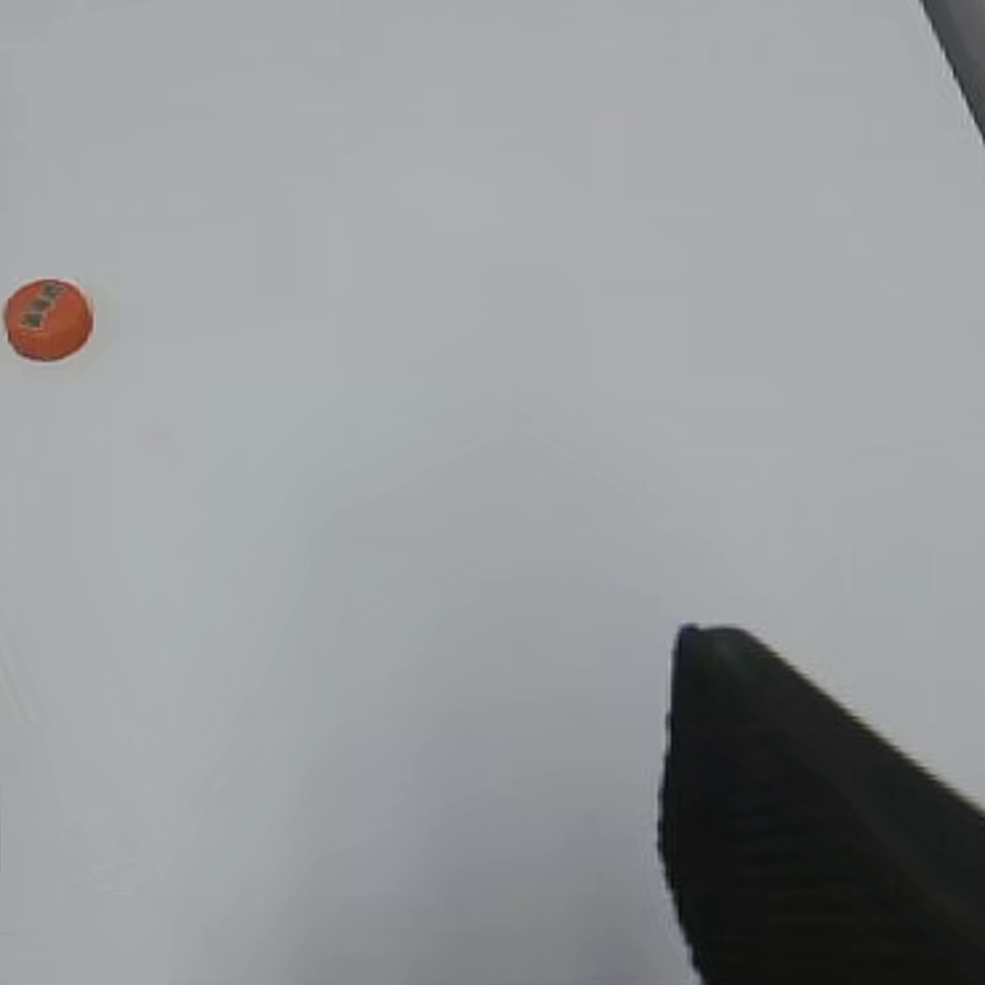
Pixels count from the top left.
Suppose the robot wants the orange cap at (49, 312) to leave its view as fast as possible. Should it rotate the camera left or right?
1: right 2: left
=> 1
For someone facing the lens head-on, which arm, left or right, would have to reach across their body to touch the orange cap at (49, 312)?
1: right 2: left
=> 2
